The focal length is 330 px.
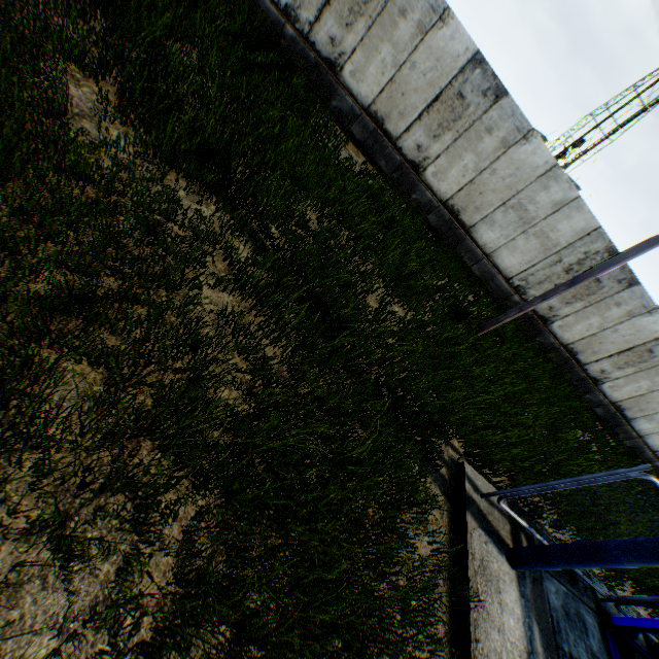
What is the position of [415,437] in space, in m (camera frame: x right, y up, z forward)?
(1.37, -1.72, 5.26)

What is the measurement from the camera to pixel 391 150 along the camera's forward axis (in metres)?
10.2

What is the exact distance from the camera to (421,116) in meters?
9.54

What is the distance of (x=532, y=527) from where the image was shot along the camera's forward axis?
19.6 ft

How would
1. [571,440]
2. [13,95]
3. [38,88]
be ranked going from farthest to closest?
[571,440] > [38,88] > [13,95]

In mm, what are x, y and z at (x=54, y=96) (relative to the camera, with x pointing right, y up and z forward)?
(-3207, 2715, 3836)

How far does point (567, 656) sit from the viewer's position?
4.84 m

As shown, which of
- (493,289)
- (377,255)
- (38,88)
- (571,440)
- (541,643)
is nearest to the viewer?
(38,88)

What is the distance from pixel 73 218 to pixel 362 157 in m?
9.20

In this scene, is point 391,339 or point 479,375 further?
point 479,375

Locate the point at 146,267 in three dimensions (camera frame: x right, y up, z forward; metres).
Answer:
(-1.79, 0.61, 3.23)

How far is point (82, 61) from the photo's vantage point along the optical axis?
420 cm

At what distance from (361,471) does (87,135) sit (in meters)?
4.97

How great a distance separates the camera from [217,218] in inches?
181

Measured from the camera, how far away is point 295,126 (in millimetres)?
7273

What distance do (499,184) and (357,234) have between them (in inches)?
237

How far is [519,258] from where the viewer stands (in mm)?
11156

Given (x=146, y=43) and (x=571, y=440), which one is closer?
(x=146, y=43)

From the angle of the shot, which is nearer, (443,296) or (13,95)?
(13,95)

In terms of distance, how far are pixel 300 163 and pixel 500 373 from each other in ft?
21.8

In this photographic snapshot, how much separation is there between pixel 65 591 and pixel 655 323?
15785mm

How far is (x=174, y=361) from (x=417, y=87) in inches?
395

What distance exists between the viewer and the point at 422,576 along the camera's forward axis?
4.02 metres
